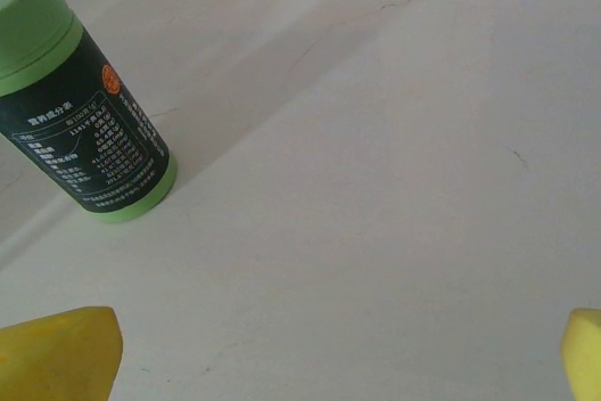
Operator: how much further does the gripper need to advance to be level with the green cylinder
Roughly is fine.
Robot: 8 cm.
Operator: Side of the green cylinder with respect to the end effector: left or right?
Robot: Left.
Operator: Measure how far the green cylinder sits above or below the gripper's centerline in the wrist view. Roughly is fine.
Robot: Up 3 cm.
